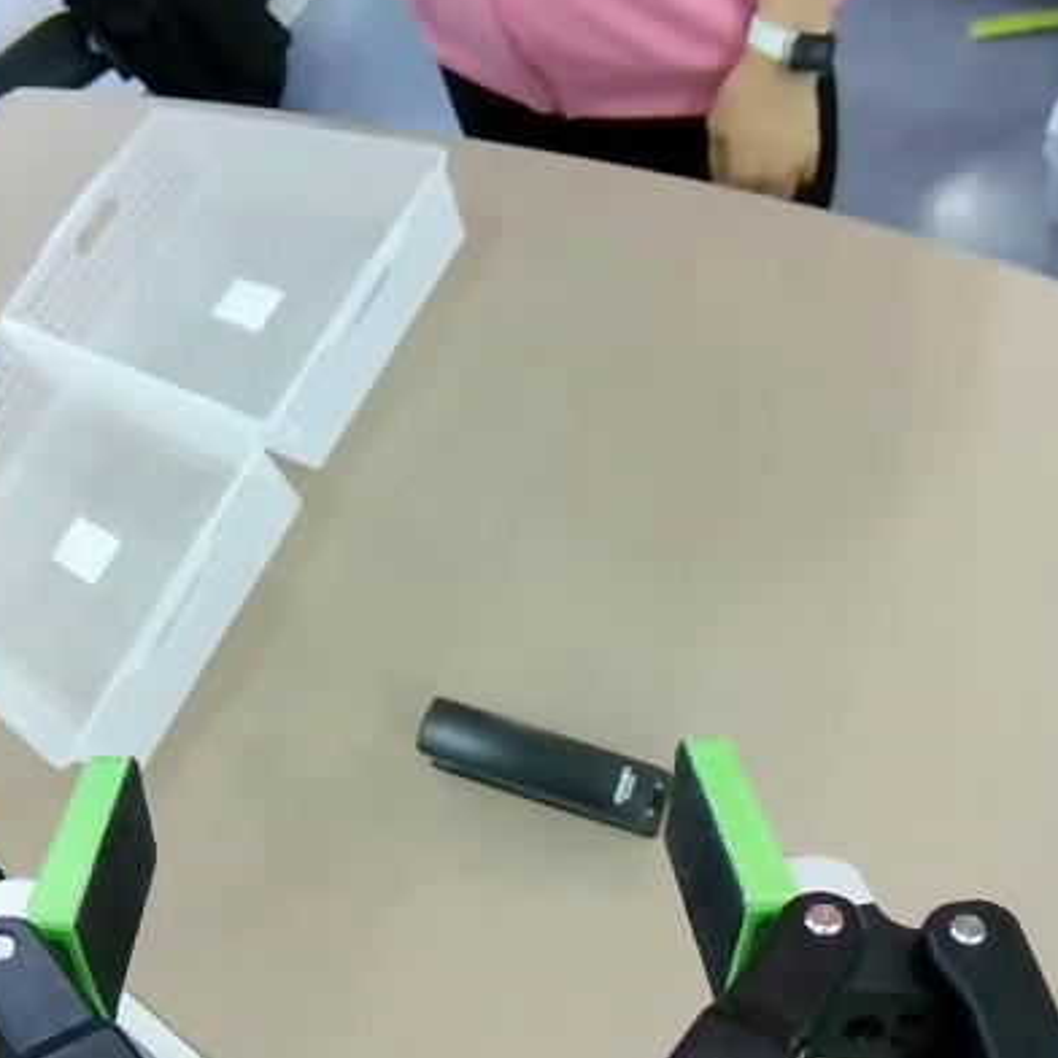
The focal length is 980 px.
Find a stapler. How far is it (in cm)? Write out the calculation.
Position in the image: (546, 765)
Edge pixels: (533, 799), (554, 732)
Size in the image = √((554 − 533)² + (799 − 732)²) = 70 px
Actual size ≈ 3.2 cm
Depth = focal length × actual size ÷ size in the image = 980 × 3.2 ÷ 70 = 44.8 cm
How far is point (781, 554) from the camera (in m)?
0.468
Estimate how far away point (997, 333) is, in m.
0.467
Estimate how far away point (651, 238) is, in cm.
58.0
